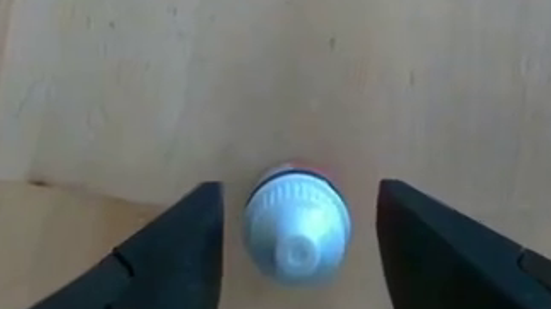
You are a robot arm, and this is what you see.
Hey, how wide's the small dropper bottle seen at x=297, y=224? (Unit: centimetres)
2.0 cm
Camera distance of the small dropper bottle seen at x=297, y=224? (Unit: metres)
0.097 m
